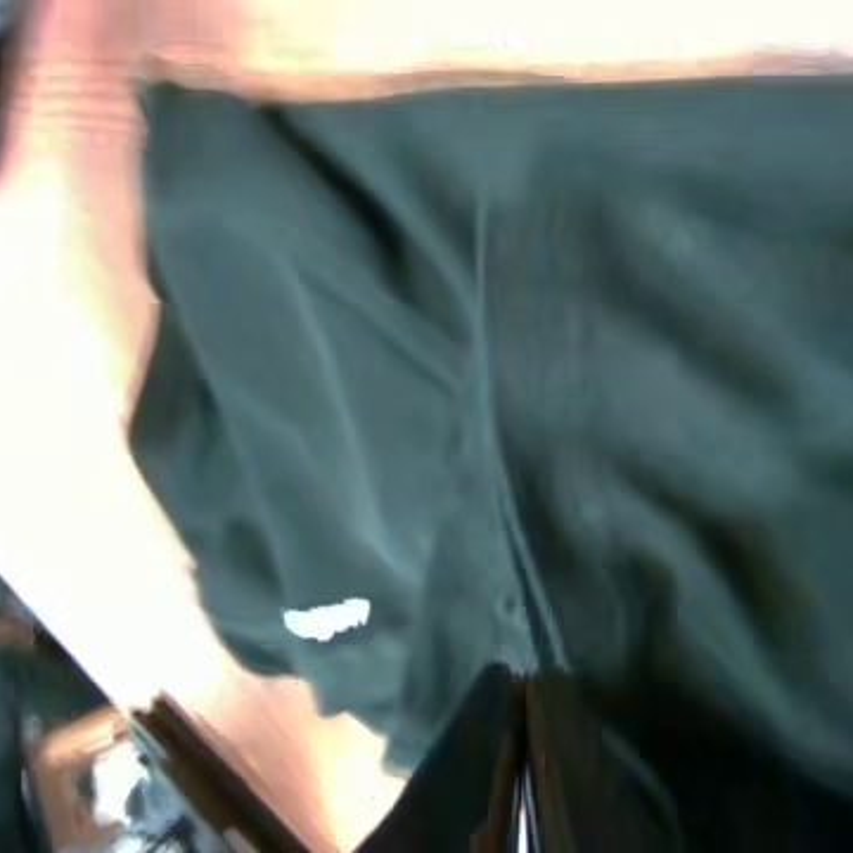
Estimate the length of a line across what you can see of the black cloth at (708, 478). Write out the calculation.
Actual size ≈ 13.2 cm
Edge pixels: (708, 84), (708, 714)
Apparent size = 714 - 84 = 630 px
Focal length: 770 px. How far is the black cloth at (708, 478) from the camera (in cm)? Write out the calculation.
Distance = focal length * actual size / apparent size = 770 * 13.2 / 630 = 16.1 cm
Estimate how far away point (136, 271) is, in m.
0.354
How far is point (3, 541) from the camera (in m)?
0.651
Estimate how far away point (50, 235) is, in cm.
40.9
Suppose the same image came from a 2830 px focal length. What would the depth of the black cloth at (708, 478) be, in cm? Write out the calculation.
Distance = focal length * actual size / apparent size = 2830 * 13.2 / 630 = 59.3 cm
